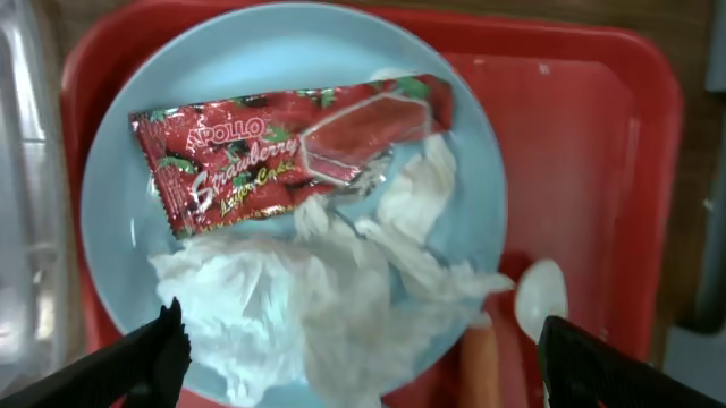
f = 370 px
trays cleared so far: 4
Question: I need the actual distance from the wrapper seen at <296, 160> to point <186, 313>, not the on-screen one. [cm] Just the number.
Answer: 8.6

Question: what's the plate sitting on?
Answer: a red tray

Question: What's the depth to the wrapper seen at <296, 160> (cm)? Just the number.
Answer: 17.3

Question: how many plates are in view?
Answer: just one

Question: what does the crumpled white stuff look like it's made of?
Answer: It looks like thin tissue paper.

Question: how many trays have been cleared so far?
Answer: 4 trays have been cleared so far.

